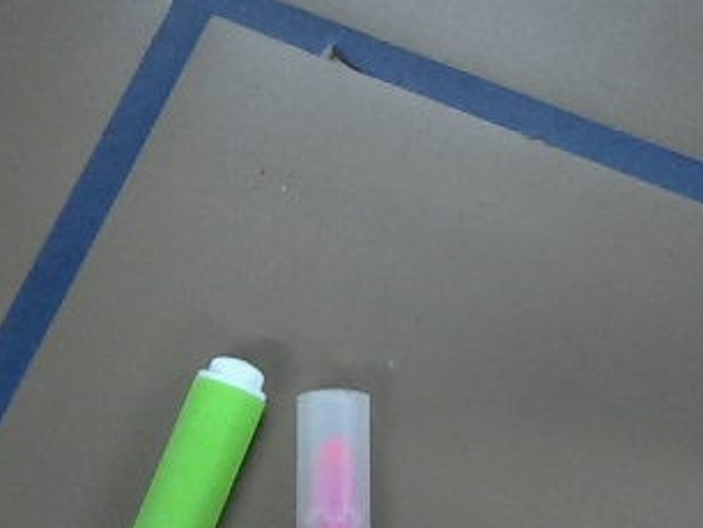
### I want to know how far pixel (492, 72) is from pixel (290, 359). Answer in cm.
Best guess: 8.5 centimeters.

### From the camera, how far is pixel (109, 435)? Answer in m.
Depth: 0.237 meters.

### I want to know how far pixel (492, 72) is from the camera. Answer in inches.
Looks like 10.1 inches.

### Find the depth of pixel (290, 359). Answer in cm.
I'd estimate 24.0 centimeters.

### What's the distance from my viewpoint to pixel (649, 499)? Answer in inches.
It's 9.0 inches away.

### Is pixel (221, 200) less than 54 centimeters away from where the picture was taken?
yes

